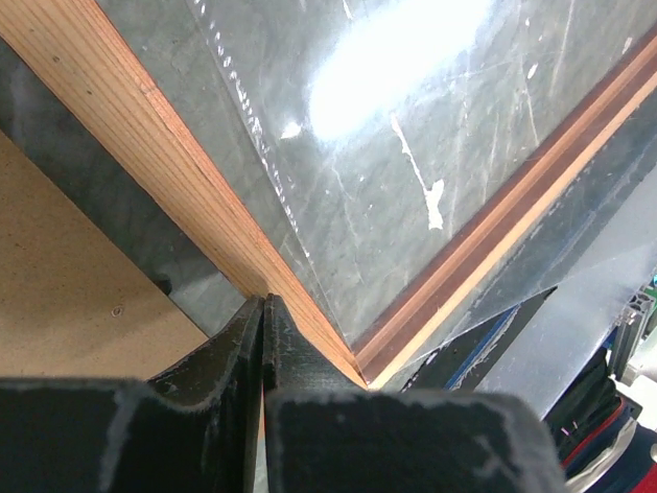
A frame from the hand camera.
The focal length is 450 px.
Input: Depth-wise, pixel column 98, row 243 or pixel column 455, row 106: which comes first?
Output: Pixel column 98, row 243
Input: What depth does the camera see pixel column 133, row 212 at (centimeters)?
Output: 12.5 centimeters
Input: Pixel column 615, row 71 is it farther from camera than pixel column 642, row 184? Reply YES or NO.
Output: NO
Input: Please compare pixel column 505, row 429 and pixel column 190, row 241 and say which is nearer to the camera.
Output: Pixel column 505, row 429
Input: Let me check the distance from pixel column 455, row 106 to pixel column 642, row 184. In centimeters, please.
Output: 34.9 centimeters
